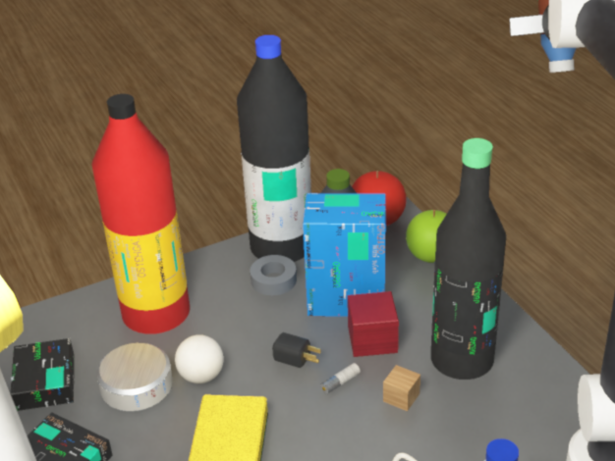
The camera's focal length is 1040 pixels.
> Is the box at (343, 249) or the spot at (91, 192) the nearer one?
Of the two, the box at (343, 249) and the spot at (91, 192), the one nearest the camera is the box at (343, 249).
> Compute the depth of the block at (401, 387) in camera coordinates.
The depth of the block at (401, 387) is 46.1 inches.
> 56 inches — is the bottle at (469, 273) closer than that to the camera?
yes
